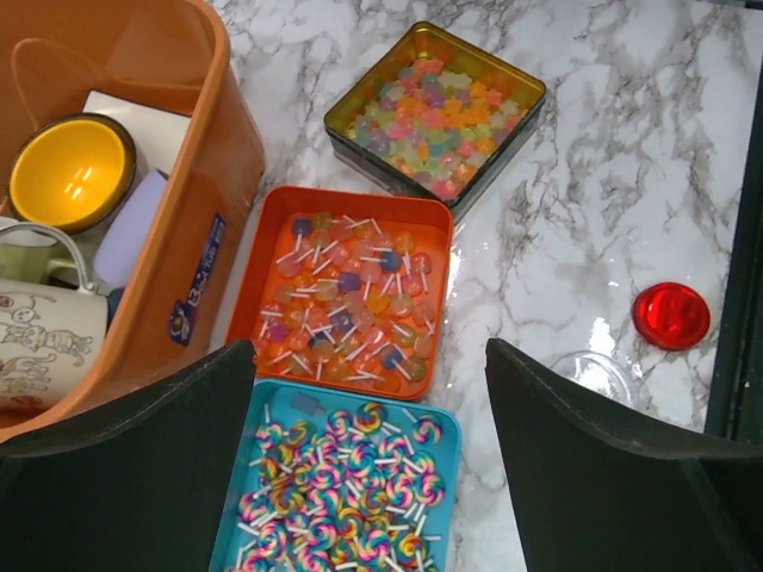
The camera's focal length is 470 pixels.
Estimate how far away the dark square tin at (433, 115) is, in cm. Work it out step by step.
Real size ≈ 18.2 cm
Edge pixels: (382, 185), (482, 50)
Apparent size = √((482 − 382)² + (185 − 50)²) = 168 px
Depth = focal length × real size ÷ apparent size = 470 × 18.2 ÷ 168 = 50.9 cm
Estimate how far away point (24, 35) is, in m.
0.453
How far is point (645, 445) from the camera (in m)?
0.067
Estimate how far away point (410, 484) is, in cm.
39.7
